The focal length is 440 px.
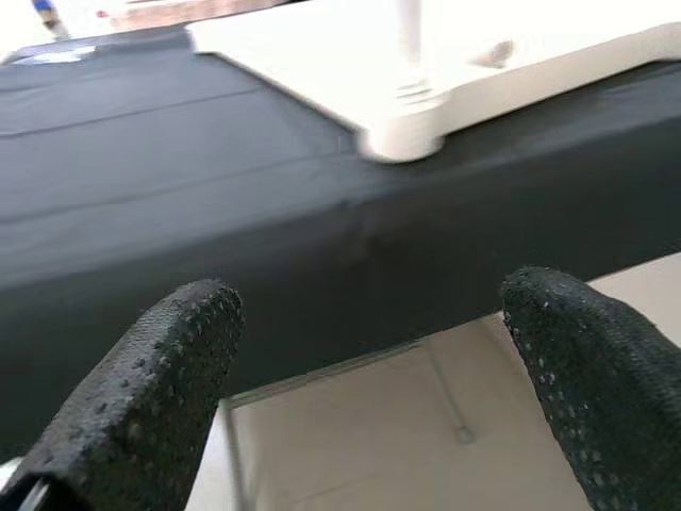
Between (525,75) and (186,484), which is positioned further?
(525,75)

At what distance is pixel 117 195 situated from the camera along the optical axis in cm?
27.9

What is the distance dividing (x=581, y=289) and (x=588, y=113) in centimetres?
26.9

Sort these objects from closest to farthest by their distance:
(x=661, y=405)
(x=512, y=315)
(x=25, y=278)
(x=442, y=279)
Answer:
1. (x=661, y=405)
2. (x=512, y=315)
3. (x=25, y=278)
4. (x=442, y=279)

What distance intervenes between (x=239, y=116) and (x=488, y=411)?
738mm

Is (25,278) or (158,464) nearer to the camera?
(158,464)

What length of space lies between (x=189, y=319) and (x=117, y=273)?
0.567 ft

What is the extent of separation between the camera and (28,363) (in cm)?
22.3

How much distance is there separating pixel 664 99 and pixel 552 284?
311 millimetres

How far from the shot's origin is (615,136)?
0.897ft

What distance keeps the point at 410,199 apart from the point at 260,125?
16.4cm

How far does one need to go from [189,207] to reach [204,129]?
127mm

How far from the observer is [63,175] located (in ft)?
1.020

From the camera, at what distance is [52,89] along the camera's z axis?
0.508 meters

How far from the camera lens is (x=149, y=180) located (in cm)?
29.2

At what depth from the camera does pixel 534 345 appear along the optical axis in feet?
0.291

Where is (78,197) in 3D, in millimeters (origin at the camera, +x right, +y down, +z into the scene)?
(-172, -39, 280)

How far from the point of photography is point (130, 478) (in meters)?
0.057

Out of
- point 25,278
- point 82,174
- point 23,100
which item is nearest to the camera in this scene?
point 25,278

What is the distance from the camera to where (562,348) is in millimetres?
79

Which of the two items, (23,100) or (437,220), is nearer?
(437,220)

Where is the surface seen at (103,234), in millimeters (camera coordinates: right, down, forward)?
(-134, -13, 242)

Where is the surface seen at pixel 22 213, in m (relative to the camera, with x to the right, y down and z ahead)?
(-0.199, -0.027, 0.269)
